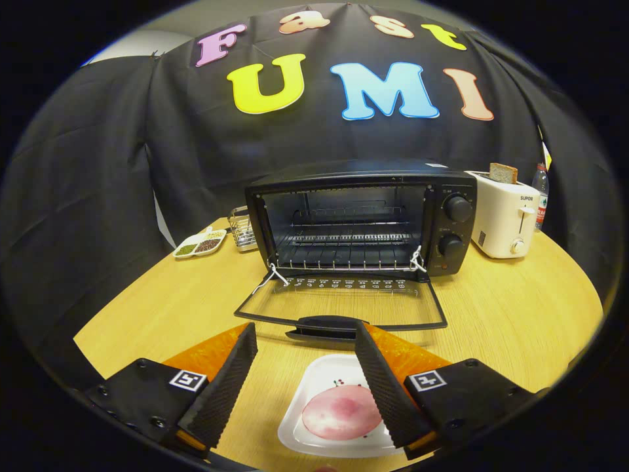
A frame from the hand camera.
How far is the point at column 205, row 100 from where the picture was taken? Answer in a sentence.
The picture puts the point at column 205, row 100 at a depth of 65.6 centimeters.

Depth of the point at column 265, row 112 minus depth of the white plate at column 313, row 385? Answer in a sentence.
The distance from the camera to the point at column 265, row 112 exceeds that to the white plate at column 313, row 385 by 49.7 centimeters.

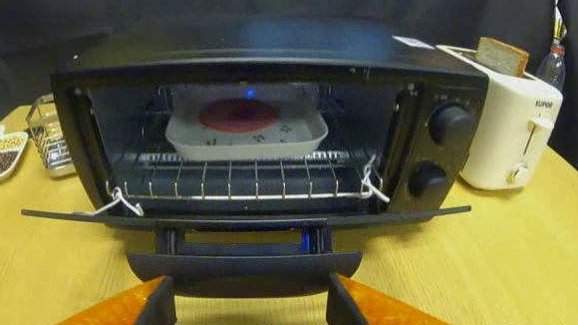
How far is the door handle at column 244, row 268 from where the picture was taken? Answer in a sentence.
The picture puts the door handle at column 244, row 268 at a depth of 14.6 centimeters.

